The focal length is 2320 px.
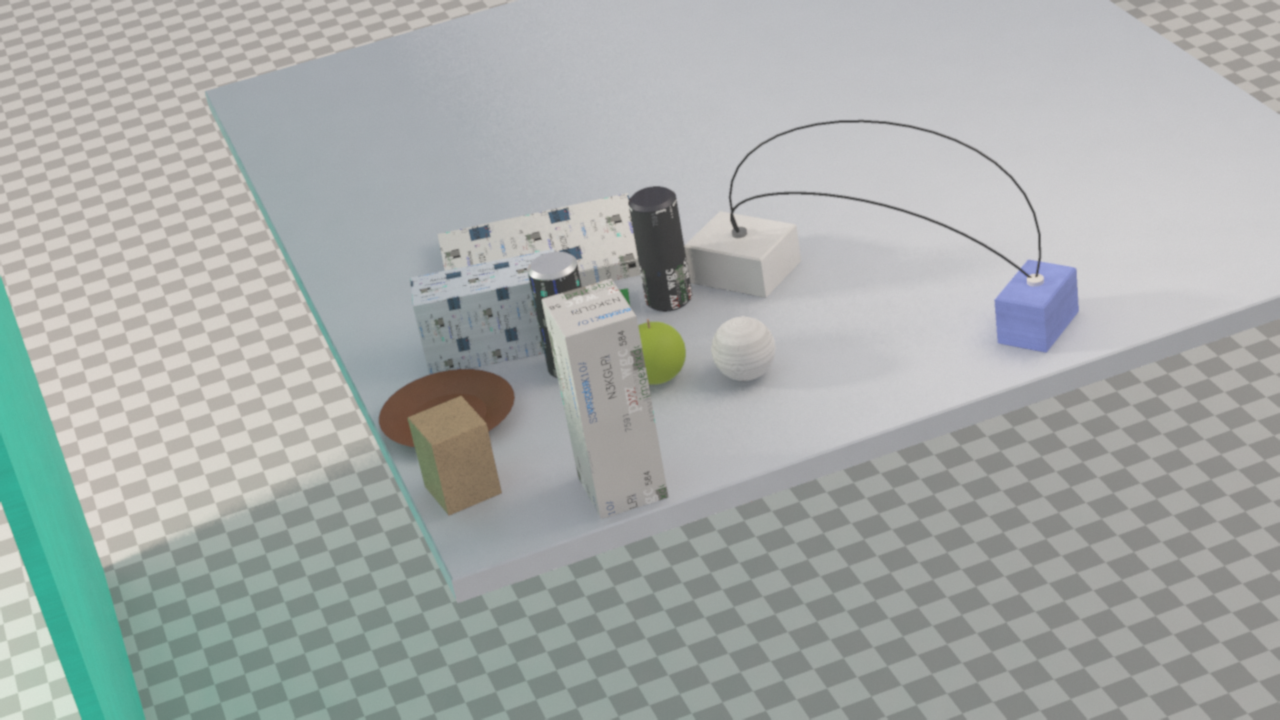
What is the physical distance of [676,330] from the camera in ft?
7.982

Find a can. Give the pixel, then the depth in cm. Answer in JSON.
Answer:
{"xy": [660, 248], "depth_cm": 251.4}

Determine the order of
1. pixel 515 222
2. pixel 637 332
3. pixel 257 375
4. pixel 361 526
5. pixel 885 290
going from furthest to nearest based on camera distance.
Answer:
pixel 257 375 → pixel 361 526 → pixel 515 222 → pixel 885 290 → pixel 637 332

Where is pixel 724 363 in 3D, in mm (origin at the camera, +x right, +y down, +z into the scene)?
(87, 4, 2392)

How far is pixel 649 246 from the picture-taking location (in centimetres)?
251.4

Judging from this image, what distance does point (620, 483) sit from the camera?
7.362 feet

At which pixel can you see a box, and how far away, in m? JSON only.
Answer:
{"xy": [477, 314], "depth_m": 2.489}

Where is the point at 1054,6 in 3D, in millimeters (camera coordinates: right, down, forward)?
(547, -466, 3058)

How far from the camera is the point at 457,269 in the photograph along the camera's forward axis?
2.524 metres

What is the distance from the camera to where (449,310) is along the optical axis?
248.2cm

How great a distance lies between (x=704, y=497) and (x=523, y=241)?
1.789 feet

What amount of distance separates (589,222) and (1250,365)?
131.4cm

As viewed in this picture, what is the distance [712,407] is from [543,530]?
0.805 ft

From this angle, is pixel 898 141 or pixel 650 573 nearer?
pixel 898 141

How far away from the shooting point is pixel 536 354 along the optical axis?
2.526 metres

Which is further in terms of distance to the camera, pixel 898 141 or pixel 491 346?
pixel 898 141

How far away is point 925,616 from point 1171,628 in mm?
329

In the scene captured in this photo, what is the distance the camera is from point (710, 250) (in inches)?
100.82

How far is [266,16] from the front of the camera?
17.314 ft
